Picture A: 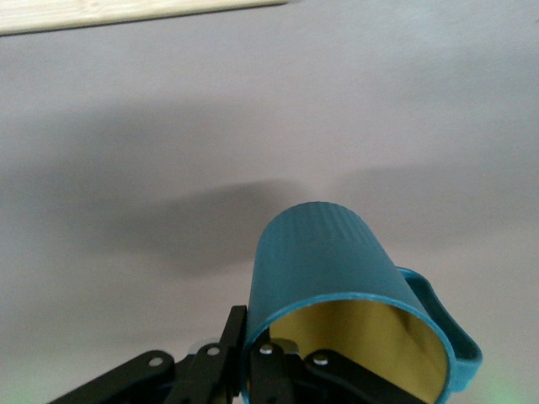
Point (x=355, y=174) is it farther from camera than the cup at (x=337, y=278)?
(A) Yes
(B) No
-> (A) Yes
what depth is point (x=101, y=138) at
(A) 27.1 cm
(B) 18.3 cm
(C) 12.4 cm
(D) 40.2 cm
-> (A) 27.1 cm
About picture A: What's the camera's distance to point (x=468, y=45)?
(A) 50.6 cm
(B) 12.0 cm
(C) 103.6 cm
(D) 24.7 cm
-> (D) 24.7 cm
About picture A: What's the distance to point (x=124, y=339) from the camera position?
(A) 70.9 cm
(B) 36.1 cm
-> (B) 36.1 cm
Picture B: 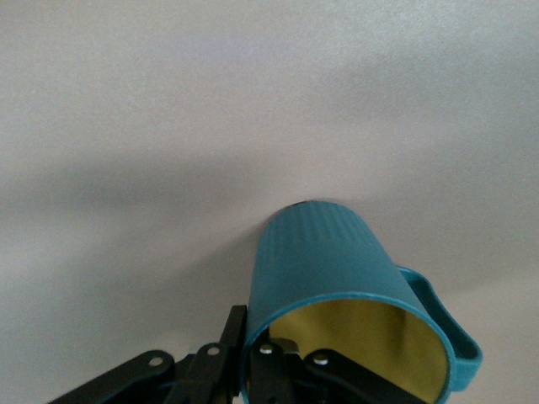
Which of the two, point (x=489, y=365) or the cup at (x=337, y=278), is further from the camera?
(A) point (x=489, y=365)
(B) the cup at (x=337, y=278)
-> (A) point (x=489, y=365)
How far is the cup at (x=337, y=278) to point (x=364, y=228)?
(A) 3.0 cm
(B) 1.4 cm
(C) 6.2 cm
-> (C) 6.2 cm
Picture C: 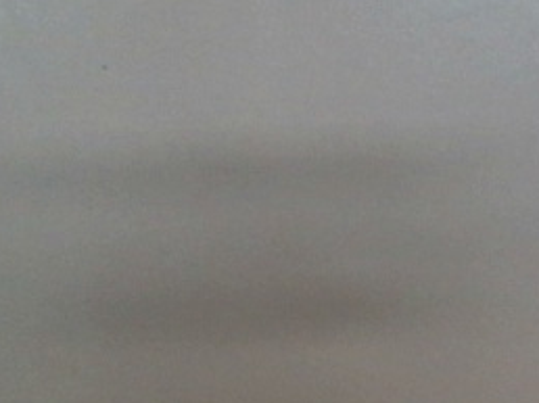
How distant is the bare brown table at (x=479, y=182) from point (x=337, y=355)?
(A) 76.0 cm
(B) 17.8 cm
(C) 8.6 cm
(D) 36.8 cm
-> (B) 17.8 cm
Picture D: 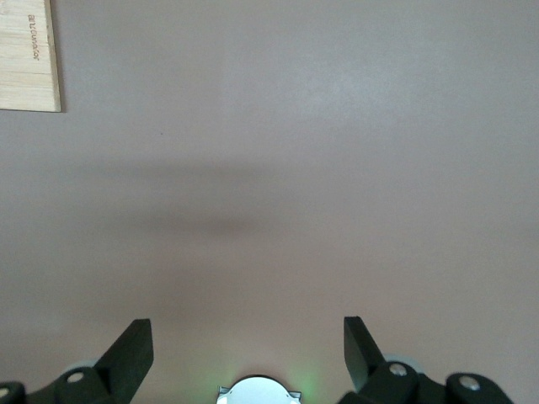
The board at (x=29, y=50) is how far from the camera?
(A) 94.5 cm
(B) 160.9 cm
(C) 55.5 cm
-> (C) 55.5 cm
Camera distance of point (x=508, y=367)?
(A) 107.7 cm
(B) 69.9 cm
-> (B) 69.9 cm
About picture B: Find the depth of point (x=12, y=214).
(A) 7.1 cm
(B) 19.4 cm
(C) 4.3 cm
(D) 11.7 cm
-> (B) 19.4 cm
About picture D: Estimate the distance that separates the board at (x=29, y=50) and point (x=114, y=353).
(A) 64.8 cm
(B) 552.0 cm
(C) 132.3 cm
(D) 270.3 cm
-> (A) 64.8 cm
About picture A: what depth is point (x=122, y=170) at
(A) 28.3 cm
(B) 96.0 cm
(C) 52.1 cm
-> (A) 28.3 cm
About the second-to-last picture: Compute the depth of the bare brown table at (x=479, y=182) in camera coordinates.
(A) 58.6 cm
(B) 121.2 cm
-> (A) 58.6 cm
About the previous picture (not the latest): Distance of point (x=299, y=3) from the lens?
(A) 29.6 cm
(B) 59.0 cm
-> (B) 59.0 cm
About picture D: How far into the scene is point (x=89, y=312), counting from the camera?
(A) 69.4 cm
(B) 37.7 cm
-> (A) 69.4 cm
